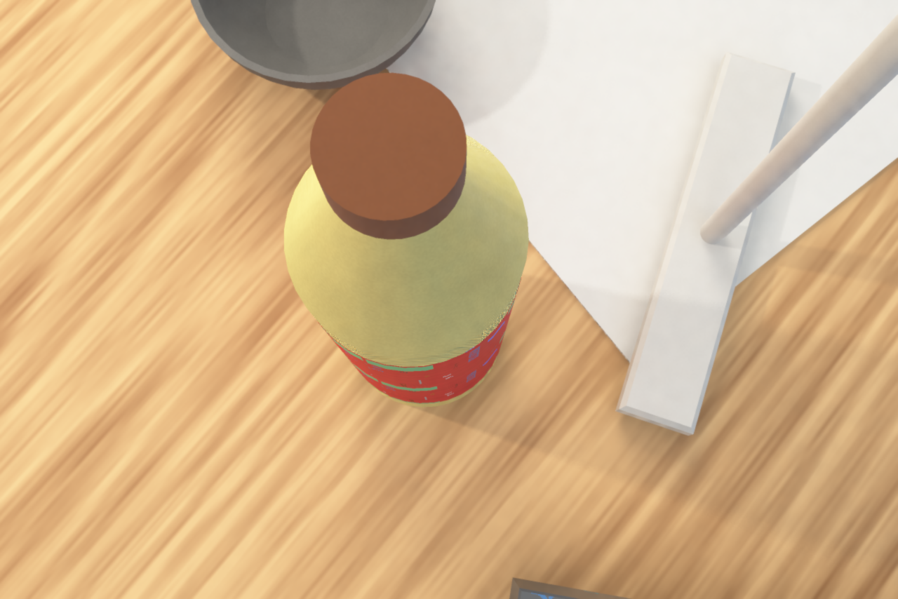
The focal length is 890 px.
**Question:** What distance separates the bottle near x=411, y=275 from the camera? A rough figure will do.
**Answer:** 20 cm

**Question:** Tell me the distance between the camera and pixel x=732, y=203. A rough figure will do.
**Answer:** 32 cm

**Question:** Where along the depth axis is pixel x=873, y=107, counting from the camera? A rough figure will do.
**Answer:** 38 cm

**Question:** So how far away from us is pixel x=323, y=13 in this picture? A rough figure will do.
**Answer:** 39 cm

**Question:** Need depth of pixel x=740, y=248 from the camera. A rough figure will do.
**Answer:** 36 cm

